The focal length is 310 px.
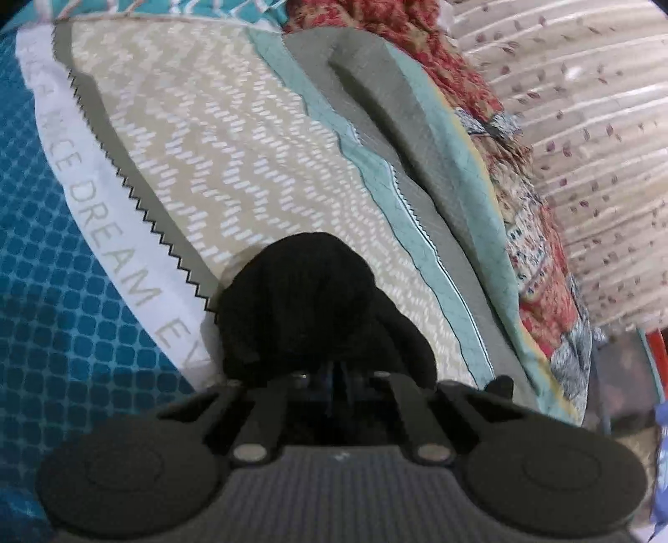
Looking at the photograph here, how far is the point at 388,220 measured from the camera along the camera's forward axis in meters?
0.40

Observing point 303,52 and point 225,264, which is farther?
point 303,52

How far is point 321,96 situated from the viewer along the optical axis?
385 mm

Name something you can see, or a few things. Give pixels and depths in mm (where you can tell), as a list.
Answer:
- bedspread (234, 159): 227 mm
- black pants (309, 309)
- pleated curtain (593, 125)

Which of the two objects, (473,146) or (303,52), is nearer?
(303,52)

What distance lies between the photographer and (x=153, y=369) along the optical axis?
131 mm

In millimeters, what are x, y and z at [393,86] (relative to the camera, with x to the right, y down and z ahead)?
(93, -364, 472)

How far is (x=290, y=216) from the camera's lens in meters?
0.25

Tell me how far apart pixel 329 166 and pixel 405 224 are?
15.4 centimetres

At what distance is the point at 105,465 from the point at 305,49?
1.823ft

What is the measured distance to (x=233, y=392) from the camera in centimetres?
8.7

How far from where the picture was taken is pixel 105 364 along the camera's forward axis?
0.369 feet

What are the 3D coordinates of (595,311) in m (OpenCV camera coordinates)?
(1.265, 0.119, 1.158)

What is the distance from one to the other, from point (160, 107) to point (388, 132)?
39.9 cm

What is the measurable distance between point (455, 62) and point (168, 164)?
0.81 meters

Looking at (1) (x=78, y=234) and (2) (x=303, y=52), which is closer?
(1) (x=78, y=234)

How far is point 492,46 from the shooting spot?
769 mm

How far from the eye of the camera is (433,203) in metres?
0.53
